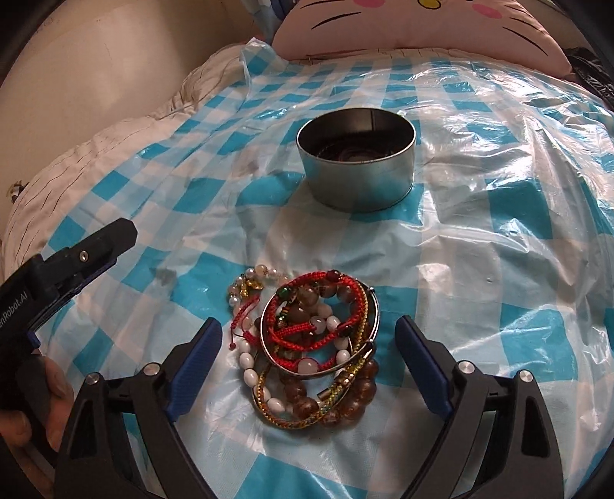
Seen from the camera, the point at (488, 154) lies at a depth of 15.5cm.
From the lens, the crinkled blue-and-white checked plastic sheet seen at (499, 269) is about 11.2cm away.
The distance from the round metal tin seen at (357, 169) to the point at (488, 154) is 13.7cm.
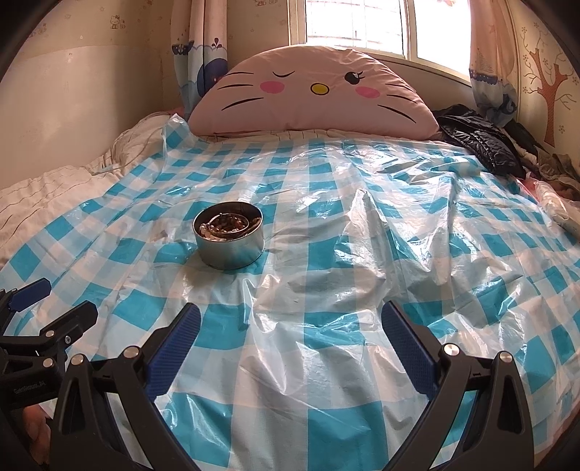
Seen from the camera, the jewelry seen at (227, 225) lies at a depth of 30.7cm.
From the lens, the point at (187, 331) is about 8.9cm away.
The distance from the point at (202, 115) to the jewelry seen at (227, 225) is 76.1cm.
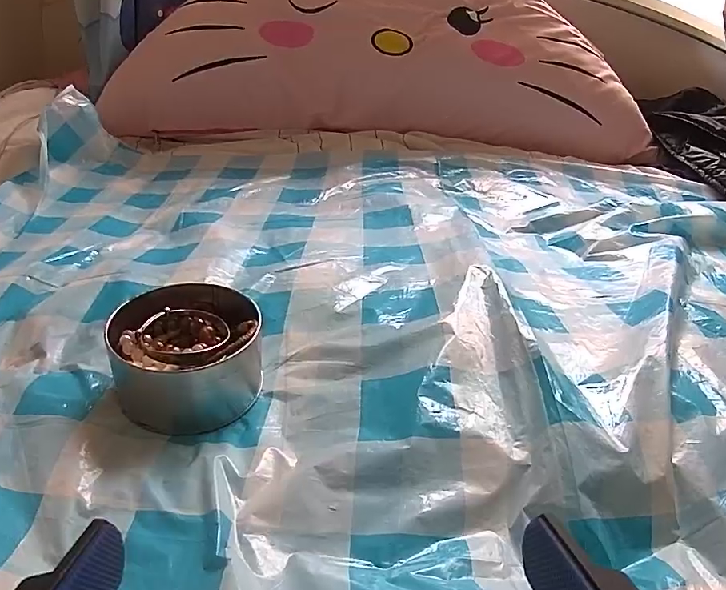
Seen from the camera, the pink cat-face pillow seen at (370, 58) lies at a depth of 84.0cm.
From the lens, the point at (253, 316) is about 31.0cm away.
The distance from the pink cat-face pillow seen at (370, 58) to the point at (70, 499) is 85.3cm.
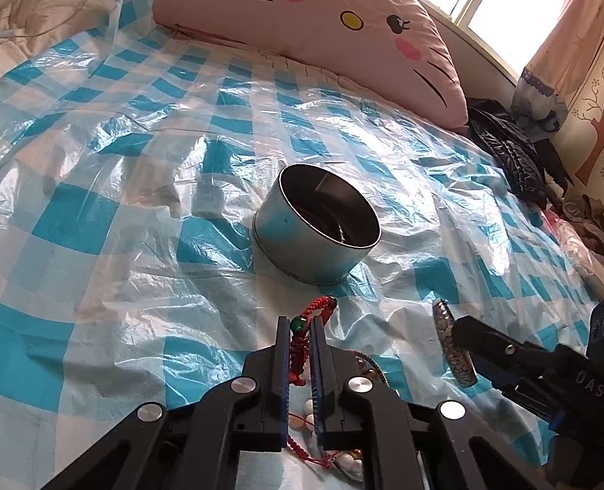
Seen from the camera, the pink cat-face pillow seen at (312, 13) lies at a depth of 65.5cm.
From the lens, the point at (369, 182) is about 38.8cm away.
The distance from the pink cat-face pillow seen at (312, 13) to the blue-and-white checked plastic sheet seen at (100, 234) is 80.8cm.
